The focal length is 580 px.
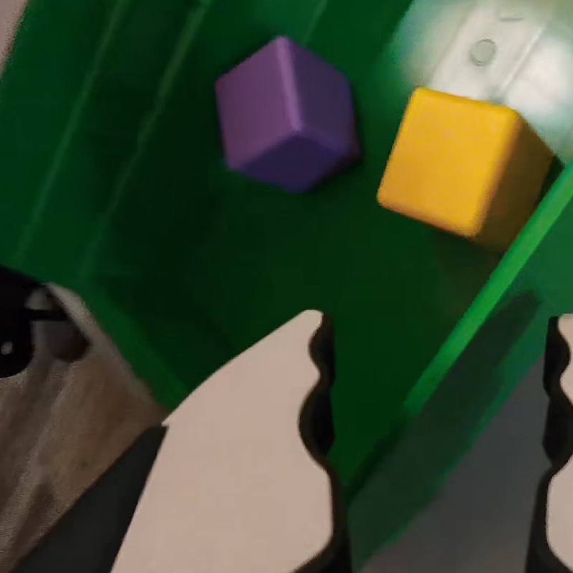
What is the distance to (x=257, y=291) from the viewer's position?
0.982 ft

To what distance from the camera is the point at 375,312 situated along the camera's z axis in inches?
9.86

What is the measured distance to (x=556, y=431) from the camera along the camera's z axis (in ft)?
0.31

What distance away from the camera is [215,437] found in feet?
0.31

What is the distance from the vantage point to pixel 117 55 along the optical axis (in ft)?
0.88
